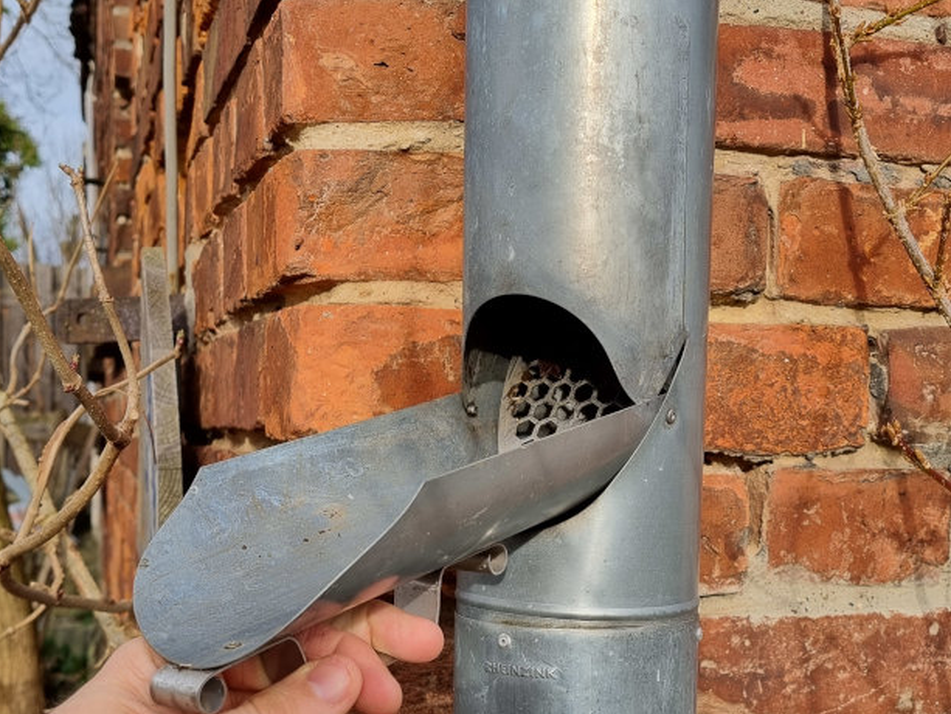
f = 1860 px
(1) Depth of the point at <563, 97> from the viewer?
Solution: 888 millimeters
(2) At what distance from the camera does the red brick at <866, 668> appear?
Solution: 1127 millimeters
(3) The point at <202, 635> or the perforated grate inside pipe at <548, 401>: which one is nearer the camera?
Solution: The point at <202, 635>
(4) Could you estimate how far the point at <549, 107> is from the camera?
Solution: 890 millimeters
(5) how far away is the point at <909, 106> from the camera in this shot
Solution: 1128 millimeters
